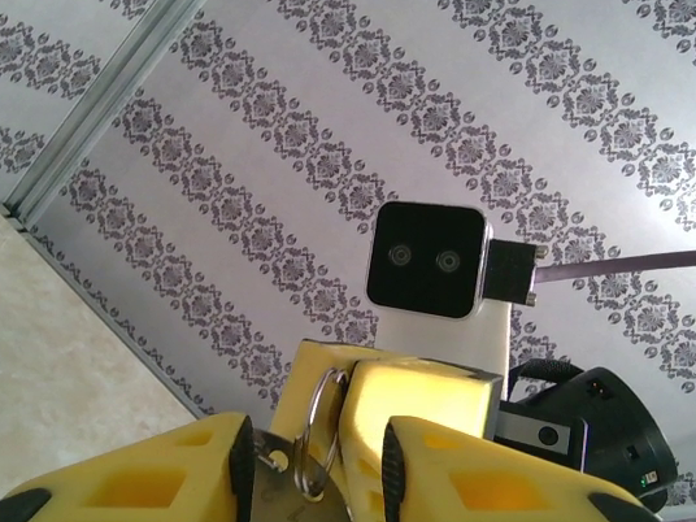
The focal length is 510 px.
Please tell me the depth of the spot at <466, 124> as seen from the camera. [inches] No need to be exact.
The depth is 25 inches.

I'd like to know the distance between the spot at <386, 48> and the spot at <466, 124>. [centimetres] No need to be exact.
About 14 centimetres.

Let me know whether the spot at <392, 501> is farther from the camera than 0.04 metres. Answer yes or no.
Yes.

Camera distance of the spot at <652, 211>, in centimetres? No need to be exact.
I'd say 62 centimetres.

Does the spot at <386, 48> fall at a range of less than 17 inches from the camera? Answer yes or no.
No.

